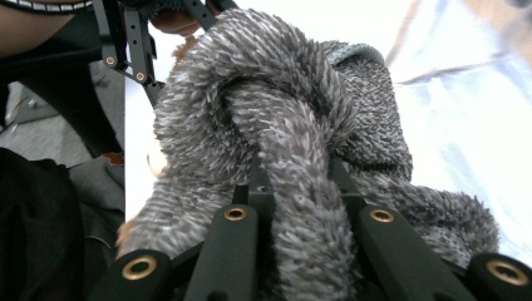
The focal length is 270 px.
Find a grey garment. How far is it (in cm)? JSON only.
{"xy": [257, 95], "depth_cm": 8.7}
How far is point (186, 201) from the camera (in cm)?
9.9
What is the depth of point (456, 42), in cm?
36.5
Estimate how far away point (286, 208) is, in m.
0.074
